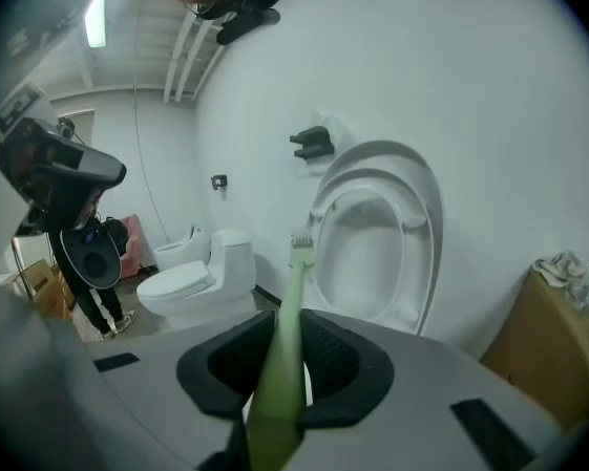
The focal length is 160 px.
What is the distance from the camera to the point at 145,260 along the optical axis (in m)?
1.694

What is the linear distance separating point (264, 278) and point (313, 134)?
1.111 meters

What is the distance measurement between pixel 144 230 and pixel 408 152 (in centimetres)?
268.3

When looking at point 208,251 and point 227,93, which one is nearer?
point 227,93

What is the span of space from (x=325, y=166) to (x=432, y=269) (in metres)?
0.590

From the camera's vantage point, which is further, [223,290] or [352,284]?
[223,290]

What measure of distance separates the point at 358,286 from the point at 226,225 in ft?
4.953

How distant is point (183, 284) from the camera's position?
723 millimetres

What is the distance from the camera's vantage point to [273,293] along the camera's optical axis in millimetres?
1257

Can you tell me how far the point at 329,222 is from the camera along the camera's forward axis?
0.453 meters

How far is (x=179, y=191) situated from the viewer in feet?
6.292

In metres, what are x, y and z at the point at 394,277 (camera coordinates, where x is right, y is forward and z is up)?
(0.250, 0.355, -0.106)

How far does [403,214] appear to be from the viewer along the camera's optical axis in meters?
0.300

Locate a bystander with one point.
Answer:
(88, 307)

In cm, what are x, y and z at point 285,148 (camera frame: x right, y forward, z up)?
(-5.2, 81.6, 48.8)

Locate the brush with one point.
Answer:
(290, 313)

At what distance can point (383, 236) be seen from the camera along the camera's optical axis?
381mm

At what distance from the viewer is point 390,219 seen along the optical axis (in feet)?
1.168

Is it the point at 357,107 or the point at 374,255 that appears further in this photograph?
the point at 357,107

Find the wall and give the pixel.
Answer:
[487,213]
